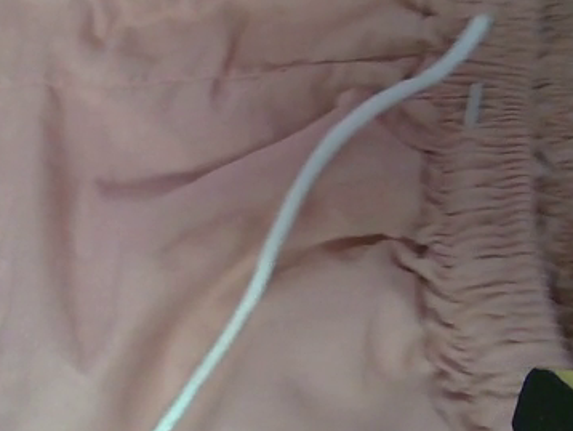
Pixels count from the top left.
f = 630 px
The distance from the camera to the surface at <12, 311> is 267 mm.
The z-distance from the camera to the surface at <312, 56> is 258 mm.
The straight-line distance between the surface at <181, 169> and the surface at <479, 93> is 121 mm.
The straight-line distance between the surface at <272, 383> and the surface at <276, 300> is 30 mm.
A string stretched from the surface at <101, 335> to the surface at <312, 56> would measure 145 mm.
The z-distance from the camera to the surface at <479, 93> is 240 mm.
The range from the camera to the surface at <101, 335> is 255 mm.
